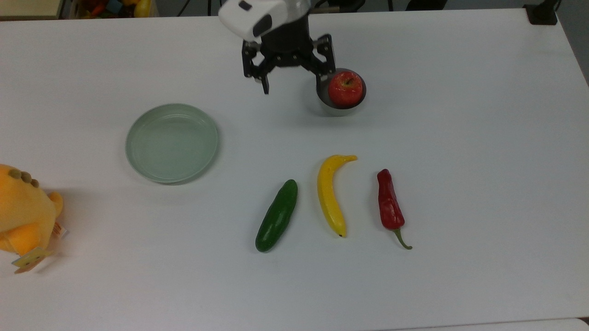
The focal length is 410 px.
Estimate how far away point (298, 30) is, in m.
0.58
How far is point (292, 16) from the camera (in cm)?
55.0
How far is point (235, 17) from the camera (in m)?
0.53
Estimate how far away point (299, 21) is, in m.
0.57
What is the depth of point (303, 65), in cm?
65.3
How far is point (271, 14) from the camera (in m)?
0.53
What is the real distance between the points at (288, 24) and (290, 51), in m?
0.07
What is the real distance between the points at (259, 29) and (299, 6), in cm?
6.3
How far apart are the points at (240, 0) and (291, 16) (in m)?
0.07
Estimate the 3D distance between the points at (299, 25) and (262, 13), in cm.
7.3
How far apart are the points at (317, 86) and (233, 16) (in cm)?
21.3
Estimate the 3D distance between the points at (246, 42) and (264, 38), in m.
0.05
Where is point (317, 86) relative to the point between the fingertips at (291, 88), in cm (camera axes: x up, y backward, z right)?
-0.1, 2.1, 4.3
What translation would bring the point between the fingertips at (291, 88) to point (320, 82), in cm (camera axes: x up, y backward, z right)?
0.6, 2.4, 4.9
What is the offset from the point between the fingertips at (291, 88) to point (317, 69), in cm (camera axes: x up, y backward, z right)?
2.0, 5.5, 4.1
